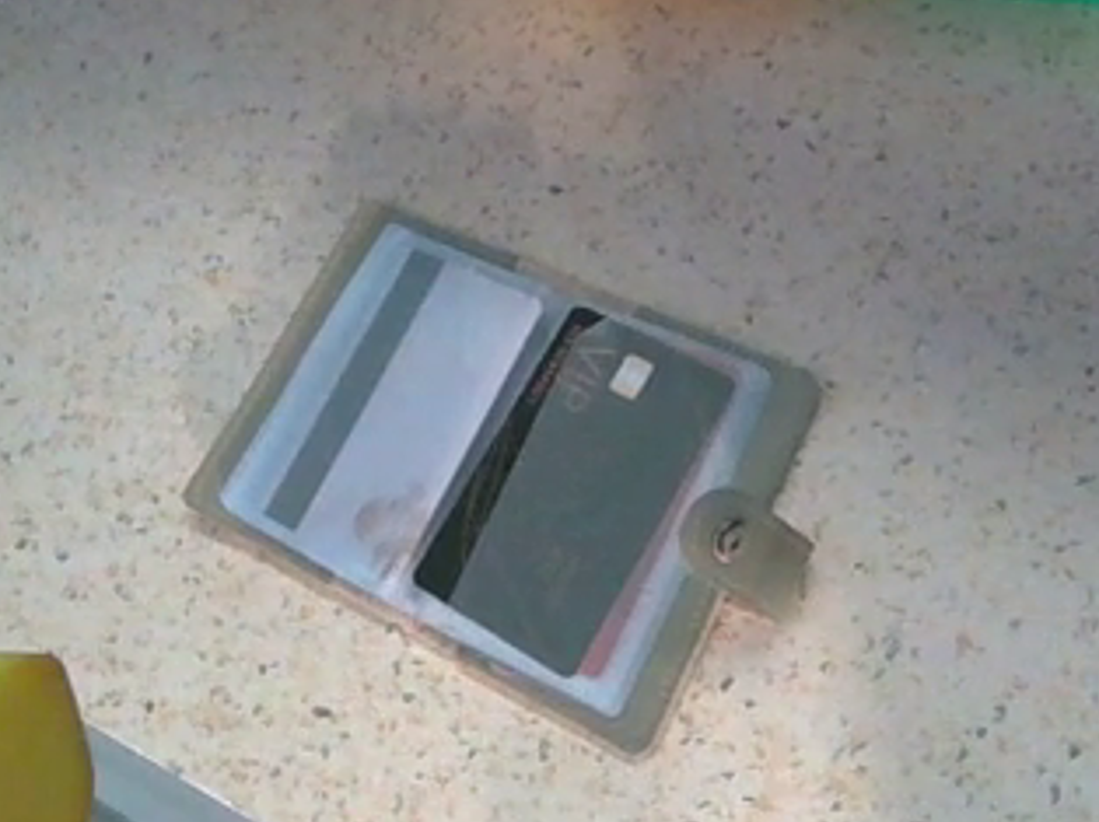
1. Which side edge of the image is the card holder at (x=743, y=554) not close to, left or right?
Left
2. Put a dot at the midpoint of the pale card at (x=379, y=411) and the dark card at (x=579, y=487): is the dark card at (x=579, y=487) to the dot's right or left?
Right
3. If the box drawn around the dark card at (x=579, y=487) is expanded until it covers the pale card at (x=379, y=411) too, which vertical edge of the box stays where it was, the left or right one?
Right
